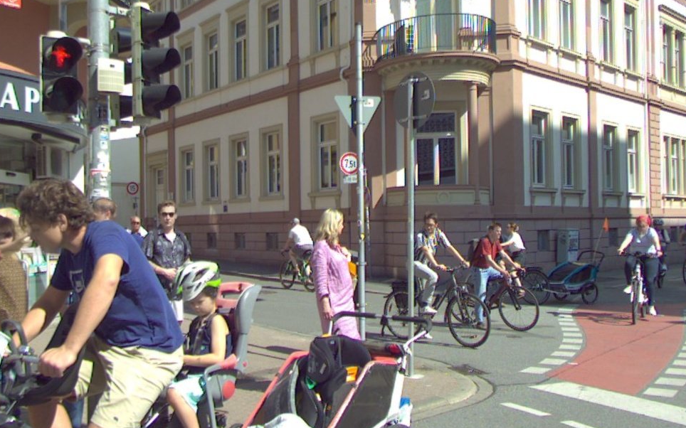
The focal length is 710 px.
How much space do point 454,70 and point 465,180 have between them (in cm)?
303

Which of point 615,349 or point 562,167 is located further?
point 562,167

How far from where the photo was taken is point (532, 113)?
20.9 metres

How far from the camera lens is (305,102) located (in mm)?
22423

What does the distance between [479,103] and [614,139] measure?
778 cm

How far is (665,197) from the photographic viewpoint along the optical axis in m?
28.3

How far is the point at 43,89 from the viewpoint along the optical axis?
15.8 feet

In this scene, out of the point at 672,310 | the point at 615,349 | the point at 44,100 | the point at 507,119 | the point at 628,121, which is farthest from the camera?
the point at 628,121

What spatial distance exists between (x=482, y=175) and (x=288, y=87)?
6.81 metres

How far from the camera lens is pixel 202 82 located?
91.1ft

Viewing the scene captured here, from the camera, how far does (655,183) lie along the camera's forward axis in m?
27.6

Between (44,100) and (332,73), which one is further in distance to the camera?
(332,73)

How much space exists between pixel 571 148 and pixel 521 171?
391 centimetres

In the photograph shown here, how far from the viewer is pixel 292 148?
75.0 feet

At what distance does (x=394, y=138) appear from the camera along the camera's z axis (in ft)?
66.3

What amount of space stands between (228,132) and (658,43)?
16463 millimetres

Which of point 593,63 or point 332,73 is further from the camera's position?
point 593,63

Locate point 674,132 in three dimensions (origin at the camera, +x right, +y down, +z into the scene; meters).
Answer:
(12.67, -3.04, 29.52)

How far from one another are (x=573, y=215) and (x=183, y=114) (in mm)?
15539

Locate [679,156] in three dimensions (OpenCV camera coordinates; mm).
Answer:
(13255, -2232, 30445)

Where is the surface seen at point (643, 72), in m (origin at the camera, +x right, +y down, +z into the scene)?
(10.63, -4.89, 27.21)

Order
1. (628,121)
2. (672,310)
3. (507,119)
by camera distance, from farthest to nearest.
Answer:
(628,121) > (507,119) > (672,310)

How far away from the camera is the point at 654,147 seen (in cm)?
2769
